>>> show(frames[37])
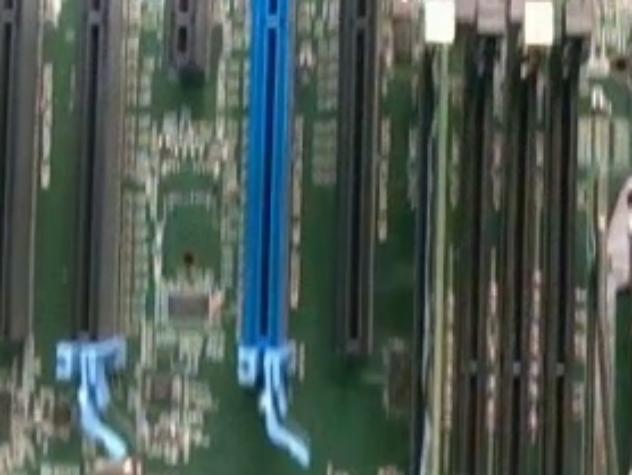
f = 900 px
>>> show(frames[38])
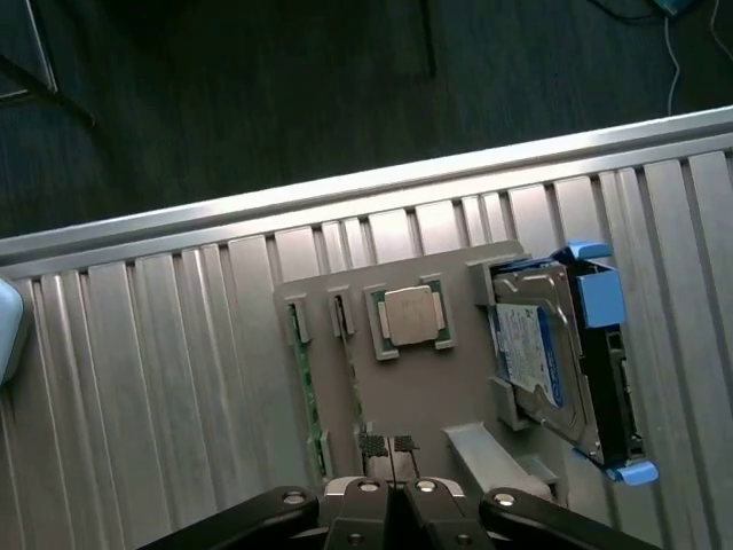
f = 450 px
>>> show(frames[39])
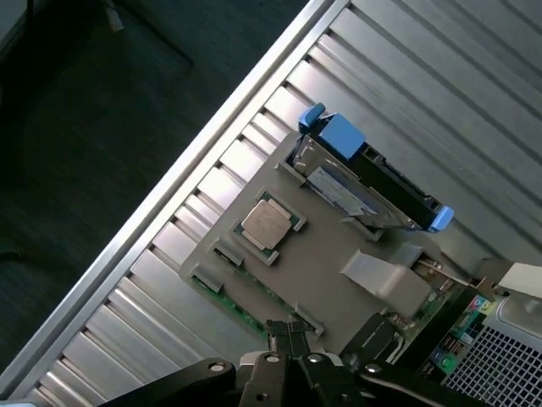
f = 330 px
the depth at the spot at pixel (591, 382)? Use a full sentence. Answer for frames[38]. The distance from the camera to the spot at pixel (591, 382) is 220 mm.
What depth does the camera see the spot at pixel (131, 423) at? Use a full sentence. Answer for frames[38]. The spot at pixel (131, 423) lies at roughly 369 mm from the camera.
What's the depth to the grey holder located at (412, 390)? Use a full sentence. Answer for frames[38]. The grey holder located at (412, 390) lies at roughly 365 mm from the camera.
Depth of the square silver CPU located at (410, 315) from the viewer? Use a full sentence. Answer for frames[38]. The square silver CPU located at (410, 315) is at a depth of 353 mm.
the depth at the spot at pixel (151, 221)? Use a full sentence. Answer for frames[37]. The photo places the spot at pixel (151, 221) at a depth of 219 mm.
